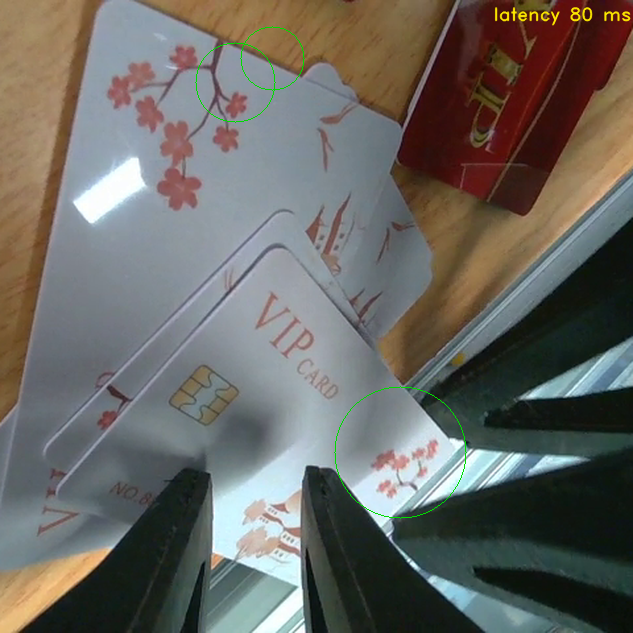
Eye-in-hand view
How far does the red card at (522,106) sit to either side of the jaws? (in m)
Right: 0.053 m.

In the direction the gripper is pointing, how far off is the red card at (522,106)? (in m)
0.041 m.

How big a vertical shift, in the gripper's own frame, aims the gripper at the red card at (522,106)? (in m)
Up: 0.064 m.

